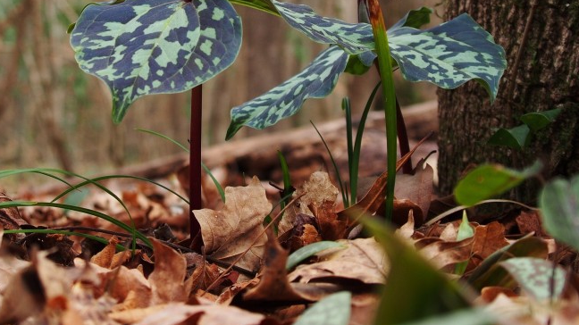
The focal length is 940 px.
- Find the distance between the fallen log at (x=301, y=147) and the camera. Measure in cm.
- 132.8 cm.
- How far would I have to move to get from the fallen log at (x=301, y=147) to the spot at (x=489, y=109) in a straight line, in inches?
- 22.7 in.
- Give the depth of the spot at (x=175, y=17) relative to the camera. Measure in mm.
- 629 mm.
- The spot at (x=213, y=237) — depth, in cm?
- 68.3 cm.
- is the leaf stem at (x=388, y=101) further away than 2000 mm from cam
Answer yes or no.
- No.
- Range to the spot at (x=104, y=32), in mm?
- 623 mm.
